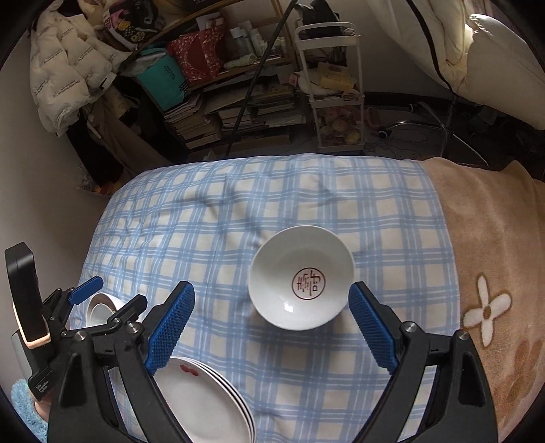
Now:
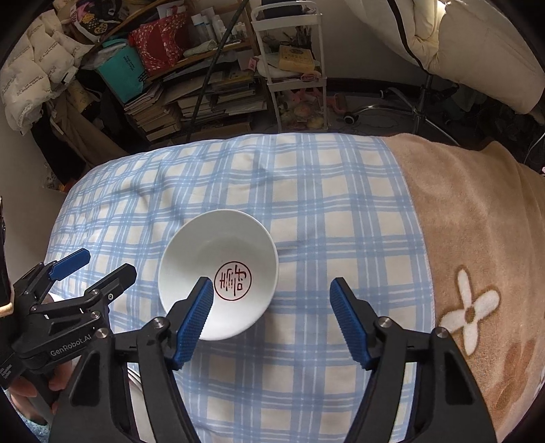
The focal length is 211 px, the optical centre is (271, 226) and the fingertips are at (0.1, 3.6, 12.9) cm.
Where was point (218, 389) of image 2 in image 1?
[289, 376]
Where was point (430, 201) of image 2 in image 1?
[458, 220]
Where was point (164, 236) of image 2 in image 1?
[241, 245]
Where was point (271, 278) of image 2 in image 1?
[346, 282]
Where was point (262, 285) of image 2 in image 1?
[335, 287]
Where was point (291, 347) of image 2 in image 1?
[355, 335]
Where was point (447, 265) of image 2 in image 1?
[469, 272]
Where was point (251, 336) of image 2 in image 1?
[322, 328]
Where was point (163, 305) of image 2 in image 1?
[254, 306]
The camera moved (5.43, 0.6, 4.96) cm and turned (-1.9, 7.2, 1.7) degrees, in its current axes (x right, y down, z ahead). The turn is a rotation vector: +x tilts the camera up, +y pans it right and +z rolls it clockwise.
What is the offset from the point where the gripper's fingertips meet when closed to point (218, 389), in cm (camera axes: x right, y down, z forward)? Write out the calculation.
Match in image 1: (289, 376)
Lens distortion: too large to triangulate
Depth ≈ 16.0 cm
Right of the camera ≈ -5.3 cm
Down from the camera ≈ 16.4 cm
Offset = (right, down, depth) - fingertips = (-5.3, 16.4, 16.0) - (0.1, 3.6, 12.9) = (-5.4, 12.8, 3.1) cm
Between the fingers? no
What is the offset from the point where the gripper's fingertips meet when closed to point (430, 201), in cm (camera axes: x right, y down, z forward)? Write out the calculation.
Match in image 1: (458, 220)
Lens distortion: too large to triangulate
Depth ≈ 19.9 cm
Right of the camera ≈ 19.0 cm
Down from the camera ≈ -3.0 cm
Offset = (right, down, depth) - fingertips = (19.0, -3.0, 19.9) - (0.1, 3.6, 12.9) = (18.9, -6.6, 7.0) cm
Between the fingers? no
